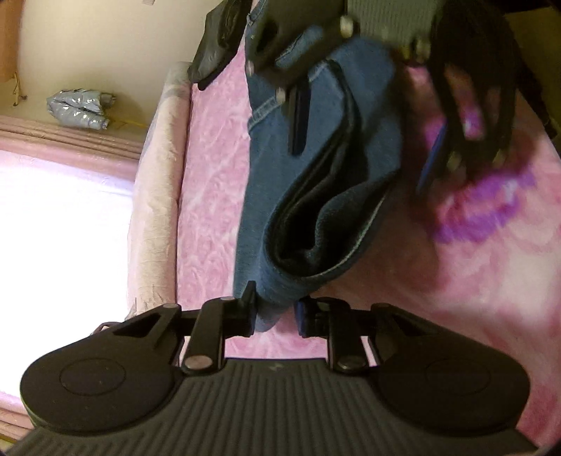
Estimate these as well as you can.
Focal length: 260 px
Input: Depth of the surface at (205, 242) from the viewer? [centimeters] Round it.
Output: About 45 centimeters.
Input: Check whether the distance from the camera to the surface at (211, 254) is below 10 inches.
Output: nope
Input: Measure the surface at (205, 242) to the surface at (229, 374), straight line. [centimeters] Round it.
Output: That's roughly 41 centimeters.
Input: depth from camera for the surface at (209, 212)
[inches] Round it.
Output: That's 18 inches.
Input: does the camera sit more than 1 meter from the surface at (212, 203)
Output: nope
